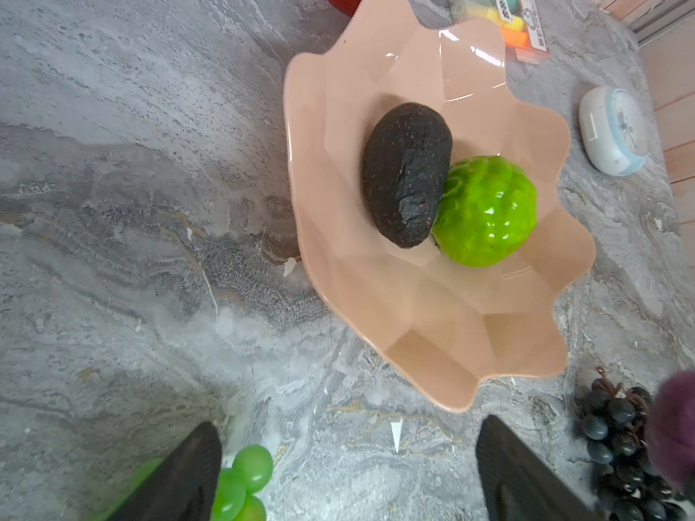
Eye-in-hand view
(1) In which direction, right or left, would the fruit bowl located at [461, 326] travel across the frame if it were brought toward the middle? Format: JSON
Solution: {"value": "left"}
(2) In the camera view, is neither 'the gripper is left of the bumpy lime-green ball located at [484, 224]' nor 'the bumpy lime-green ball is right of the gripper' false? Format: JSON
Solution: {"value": "yes"}
